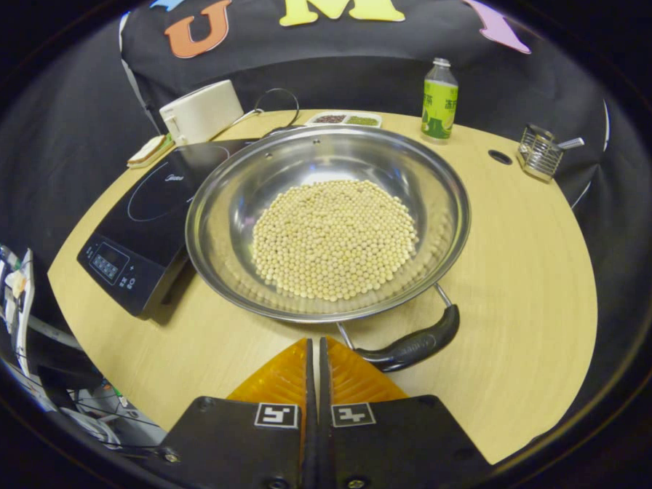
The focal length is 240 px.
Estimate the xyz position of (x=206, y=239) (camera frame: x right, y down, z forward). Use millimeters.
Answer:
(-116, -7, 205)

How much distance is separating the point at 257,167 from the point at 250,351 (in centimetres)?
24.5

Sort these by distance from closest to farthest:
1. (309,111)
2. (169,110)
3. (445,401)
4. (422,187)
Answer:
(445,401) < (422,187) < (169,110) < (309,111)

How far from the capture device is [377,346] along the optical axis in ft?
0.61

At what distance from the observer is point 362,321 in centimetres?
20.3

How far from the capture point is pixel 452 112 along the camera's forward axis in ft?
1.05

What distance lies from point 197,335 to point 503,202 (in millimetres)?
463

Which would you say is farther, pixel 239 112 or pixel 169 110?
pixel 239 112

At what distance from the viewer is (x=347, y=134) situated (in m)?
0.27

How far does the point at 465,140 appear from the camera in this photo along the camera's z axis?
40.5cm

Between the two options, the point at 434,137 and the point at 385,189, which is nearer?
the point at 385,189

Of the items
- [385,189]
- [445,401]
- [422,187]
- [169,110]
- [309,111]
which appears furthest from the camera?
[309,111]

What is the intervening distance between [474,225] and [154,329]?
429mm

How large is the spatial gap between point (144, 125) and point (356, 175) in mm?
980

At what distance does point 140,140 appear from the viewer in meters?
0.62

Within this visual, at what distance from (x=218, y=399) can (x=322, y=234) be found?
20.6 centimetres

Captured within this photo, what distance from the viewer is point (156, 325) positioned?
0.21 metres

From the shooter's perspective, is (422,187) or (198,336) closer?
(198,336)

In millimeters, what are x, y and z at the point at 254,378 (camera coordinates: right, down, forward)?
(-34, 73, 91)

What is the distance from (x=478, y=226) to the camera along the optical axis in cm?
26.0

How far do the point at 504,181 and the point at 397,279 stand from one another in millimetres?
319

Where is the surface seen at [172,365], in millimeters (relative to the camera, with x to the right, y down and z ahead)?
(-166, 150, 180)

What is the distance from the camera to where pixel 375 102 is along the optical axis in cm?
55.9
